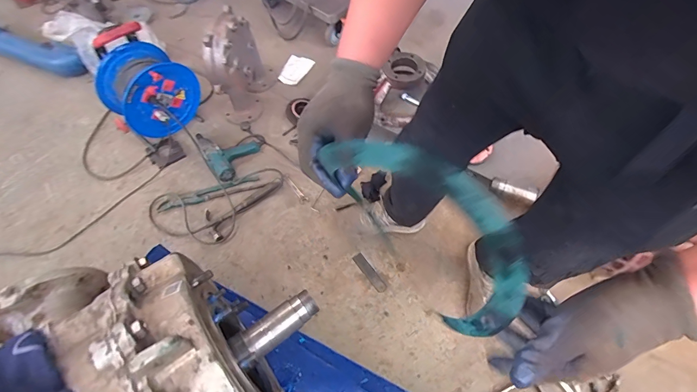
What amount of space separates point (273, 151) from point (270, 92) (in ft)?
1.09

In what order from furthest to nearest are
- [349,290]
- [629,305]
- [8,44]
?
[8,44]
[349,290]
[629,305]

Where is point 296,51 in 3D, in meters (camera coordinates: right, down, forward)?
(-0.246, -0.687, 1.692)

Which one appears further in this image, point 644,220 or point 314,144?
point 644,220

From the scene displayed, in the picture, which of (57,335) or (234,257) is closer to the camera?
(57,335)

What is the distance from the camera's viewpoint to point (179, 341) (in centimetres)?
45.0

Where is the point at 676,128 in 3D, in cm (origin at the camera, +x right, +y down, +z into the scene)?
(37.3, -7.6, 40.5)

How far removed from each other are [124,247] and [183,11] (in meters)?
1.36

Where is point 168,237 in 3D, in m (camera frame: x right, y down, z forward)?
(-0.640, 0.147, 1.263)

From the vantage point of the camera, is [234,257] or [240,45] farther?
[240,45]

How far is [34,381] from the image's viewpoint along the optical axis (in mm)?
455

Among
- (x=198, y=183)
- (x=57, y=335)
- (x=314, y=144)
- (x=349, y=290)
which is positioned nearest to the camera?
(x=314, y=144)

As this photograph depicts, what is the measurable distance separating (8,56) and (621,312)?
2.37 meters

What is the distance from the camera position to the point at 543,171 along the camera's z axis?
111.2 centimetres

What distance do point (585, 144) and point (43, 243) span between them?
5.329 ft

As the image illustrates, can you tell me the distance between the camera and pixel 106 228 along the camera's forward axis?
127.1 centimetres

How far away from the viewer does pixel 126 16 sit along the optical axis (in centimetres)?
188.4

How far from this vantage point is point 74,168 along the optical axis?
4.629 feet

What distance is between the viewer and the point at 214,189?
134.5 cm

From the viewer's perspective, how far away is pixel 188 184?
1.36m

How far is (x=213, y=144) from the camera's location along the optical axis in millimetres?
1373

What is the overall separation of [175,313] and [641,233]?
2.260 feet

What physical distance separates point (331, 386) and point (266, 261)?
0.52 meters
